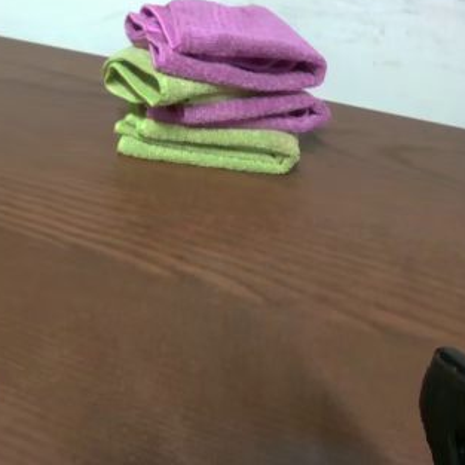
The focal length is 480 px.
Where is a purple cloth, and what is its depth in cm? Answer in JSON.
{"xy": [219, 43], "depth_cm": 36.7}
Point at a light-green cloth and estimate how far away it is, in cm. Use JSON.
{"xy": [248, 150], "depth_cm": 42.8}
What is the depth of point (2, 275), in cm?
31.0
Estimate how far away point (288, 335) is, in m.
0.29
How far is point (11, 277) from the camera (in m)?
0.31
